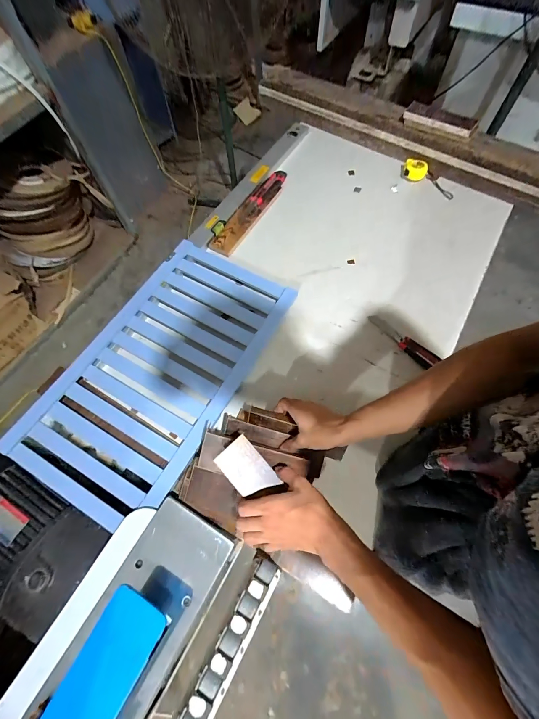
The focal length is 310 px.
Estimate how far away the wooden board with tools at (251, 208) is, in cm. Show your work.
Opposite edges: (279, 170), (213, 251)
Physical size ≈ 28.7 cm
Size in pixels = √((279 − 213)² + (251 − 170)²) = 104 px
Depth = focal length × physical size / size in pixels = 310 × 28.7 / 104 = 85.5 cm
